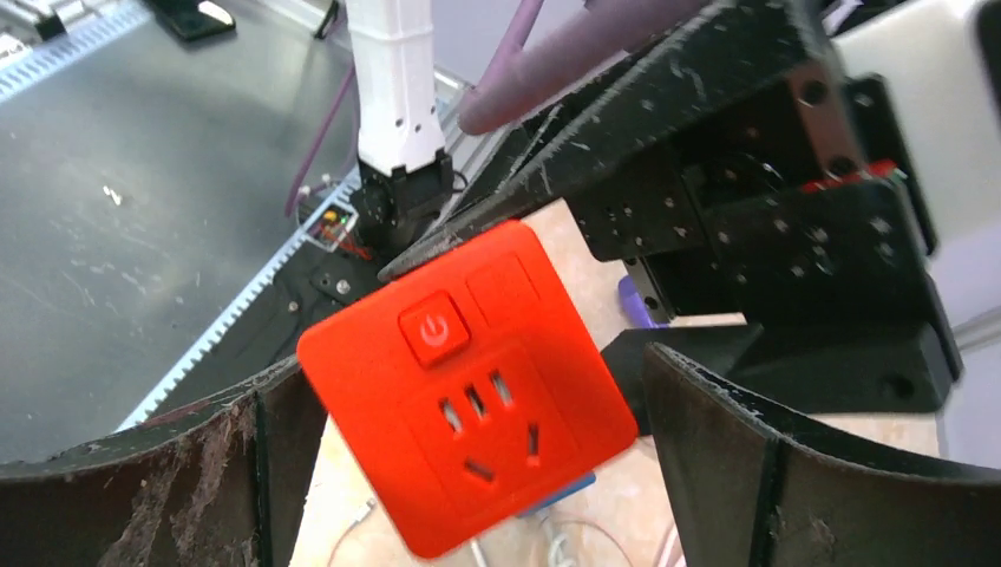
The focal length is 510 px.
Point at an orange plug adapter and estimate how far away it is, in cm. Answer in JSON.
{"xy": [457, 372], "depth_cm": 11.0}
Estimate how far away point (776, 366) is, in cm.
13.7
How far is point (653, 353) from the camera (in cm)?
14.0
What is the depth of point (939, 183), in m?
0.119
